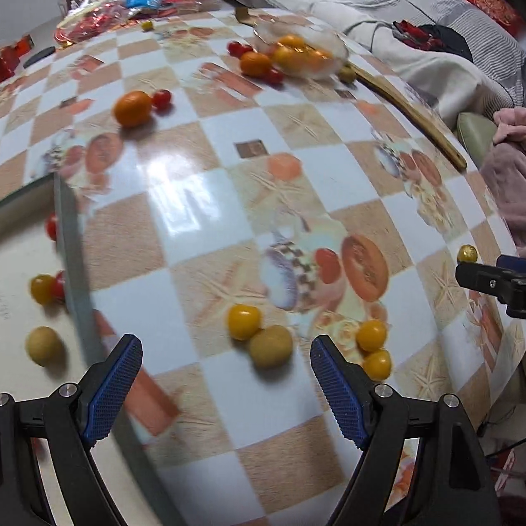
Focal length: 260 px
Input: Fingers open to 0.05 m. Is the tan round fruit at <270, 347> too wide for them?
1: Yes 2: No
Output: 2
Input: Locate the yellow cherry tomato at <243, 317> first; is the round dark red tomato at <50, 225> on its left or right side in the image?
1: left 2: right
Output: 1
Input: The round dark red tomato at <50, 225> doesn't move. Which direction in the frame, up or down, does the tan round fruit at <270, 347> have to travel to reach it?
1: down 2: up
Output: 2
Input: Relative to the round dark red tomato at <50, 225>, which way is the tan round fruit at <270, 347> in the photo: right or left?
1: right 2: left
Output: 1
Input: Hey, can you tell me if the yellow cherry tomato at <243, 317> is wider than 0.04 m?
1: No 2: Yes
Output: 1
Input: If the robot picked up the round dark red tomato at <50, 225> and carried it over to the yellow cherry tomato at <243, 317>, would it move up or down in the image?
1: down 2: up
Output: 1
